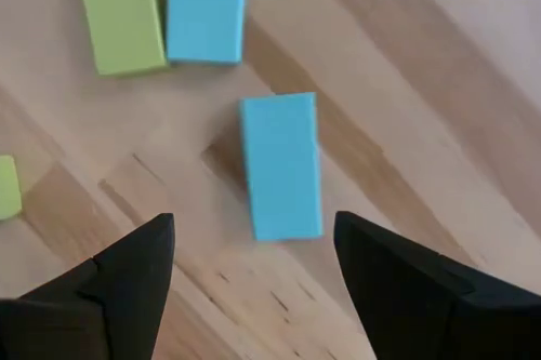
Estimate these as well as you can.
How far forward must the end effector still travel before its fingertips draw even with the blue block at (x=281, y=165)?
Something like 4.1 centimeters.
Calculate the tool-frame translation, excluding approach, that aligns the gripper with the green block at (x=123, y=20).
It's 5.1 centimeters to the left and 6.2 centimeters up.
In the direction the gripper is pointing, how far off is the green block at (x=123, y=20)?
Looks like 5.6 centimeters.
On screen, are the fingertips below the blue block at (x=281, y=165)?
Yes.
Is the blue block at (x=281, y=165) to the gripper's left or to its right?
Right for the blue block at (x=281, y=165).
